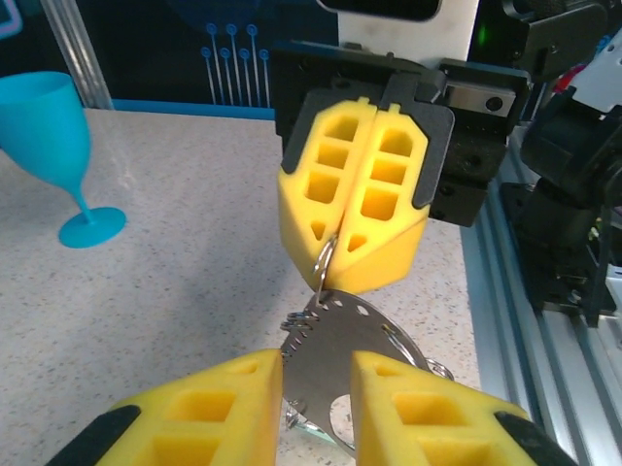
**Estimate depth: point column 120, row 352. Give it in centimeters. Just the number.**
31.8

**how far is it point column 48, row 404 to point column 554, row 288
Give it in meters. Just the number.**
0.439

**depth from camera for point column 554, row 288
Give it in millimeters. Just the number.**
349

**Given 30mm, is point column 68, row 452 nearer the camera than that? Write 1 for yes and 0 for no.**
0

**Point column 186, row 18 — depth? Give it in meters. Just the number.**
0.646

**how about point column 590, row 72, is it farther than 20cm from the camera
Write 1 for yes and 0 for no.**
1

